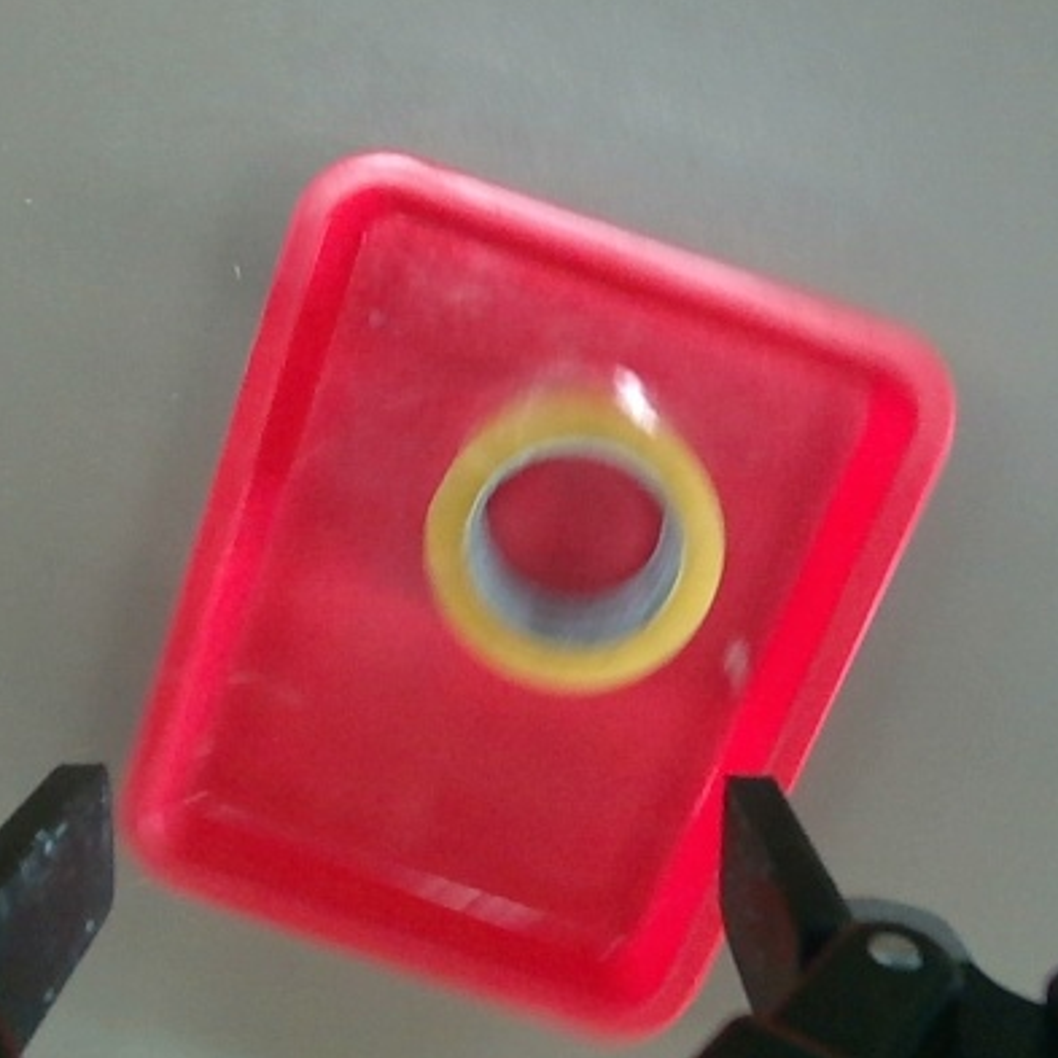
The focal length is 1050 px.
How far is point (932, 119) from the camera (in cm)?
40.0
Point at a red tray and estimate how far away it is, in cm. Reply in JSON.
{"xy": [442, 792], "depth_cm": 47.2}
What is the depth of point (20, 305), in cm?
44.2
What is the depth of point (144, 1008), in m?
0.508
